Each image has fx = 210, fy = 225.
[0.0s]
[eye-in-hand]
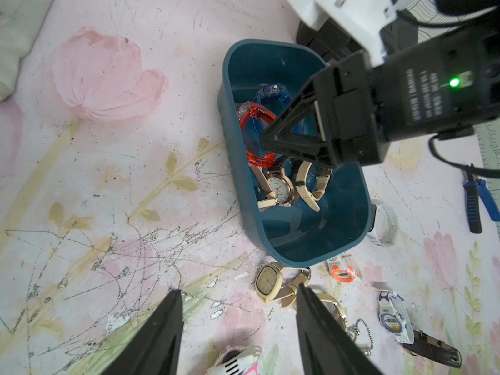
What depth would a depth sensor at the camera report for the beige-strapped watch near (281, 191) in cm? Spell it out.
Twenty-six centimetres
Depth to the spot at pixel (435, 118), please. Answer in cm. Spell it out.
Thirteen centimetres
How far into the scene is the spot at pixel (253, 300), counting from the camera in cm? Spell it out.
Twenty-six centimetres
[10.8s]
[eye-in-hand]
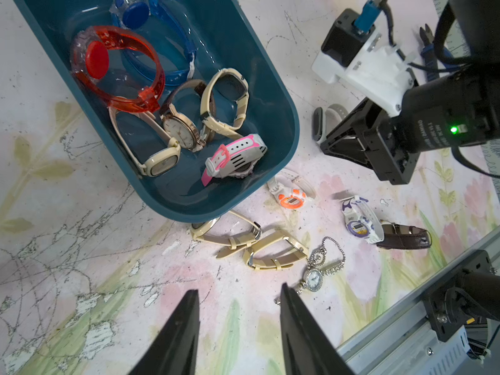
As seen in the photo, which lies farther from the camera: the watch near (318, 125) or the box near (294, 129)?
The watch
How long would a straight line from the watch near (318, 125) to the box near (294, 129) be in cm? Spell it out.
Ten centimetres
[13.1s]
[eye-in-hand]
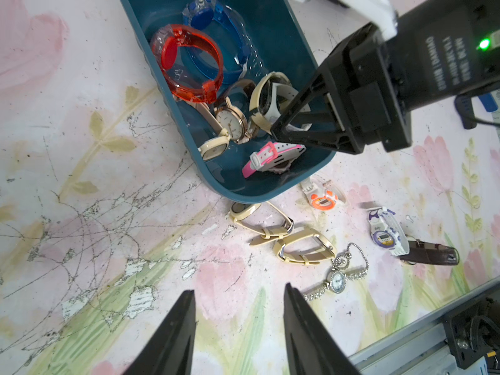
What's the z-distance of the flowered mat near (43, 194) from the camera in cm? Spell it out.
Eighteen centimetres
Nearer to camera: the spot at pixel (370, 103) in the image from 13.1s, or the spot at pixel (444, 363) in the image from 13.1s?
The spot at pixel (370, 103) in the image from 13.1s
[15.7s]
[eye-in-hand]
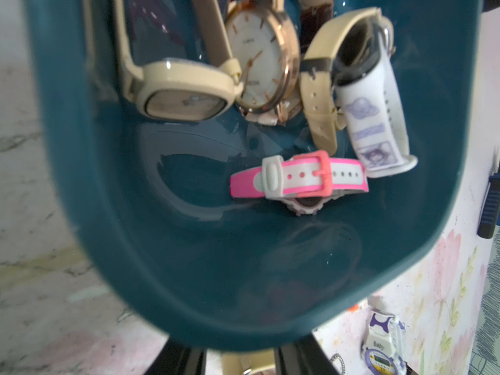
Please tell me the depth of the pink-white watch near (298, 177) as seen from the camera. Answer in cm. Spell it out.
Nine centimetres
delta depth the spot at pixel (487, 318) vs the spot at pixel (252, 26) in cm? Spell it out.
Forty-one centimetres
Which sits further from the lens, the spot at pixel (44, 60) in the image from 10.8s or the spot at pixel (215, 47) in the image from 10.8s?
The spot at pixel (215, 47) in the image from 10.8s
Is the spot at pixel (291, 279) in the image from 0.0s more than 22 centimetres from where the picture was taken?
Yes
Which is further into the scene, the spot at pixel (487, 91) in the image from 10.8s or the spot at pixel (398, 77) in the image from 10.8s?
The spot at pixel (398, 77) in the image from 10.8s
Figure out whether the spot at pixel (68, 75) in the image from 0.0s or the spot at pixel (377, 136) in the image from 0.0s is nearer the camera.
The spot at pixel (377, 136) in the image from 0.0s
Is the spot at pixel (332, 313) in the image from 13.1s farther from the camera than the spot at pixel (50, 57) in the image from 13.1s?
Yes
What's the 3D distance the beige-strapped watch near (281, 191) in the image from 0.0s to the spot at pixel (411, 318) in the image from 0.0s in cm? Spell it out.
Thirty-two centimetres
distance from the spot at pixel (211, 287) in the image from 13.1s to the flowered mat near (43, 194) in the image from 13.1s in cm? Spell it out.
Seventeen centimetres
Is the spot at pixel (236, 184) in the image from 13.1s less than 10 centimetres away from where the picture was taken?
No
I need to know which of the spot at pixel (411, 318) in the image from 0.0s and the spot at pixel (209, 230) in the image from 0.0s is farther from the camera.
The spot at pixel (411, 318) in the image from 0.0s
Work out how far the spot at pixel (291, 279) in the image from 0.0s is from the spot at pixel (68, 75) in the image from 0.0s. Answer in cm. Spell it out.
Thirty-four centimetres
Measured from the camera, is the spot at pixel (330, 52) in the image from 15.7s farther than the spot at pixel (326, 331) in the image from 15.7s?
No
